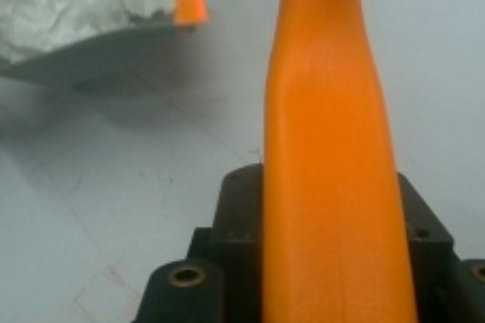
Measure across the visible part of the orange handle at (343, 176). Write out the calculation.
True size: about 2.3 cm
Endpoints: (264, 178), (394, 175)
Size in the image = sqrt((394 - 264)^2 + (178 - 175)^2) = 130 px
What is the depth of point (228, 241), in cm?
7.8
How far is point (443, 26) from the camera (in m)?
0.283
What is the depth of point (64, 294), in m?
0.240
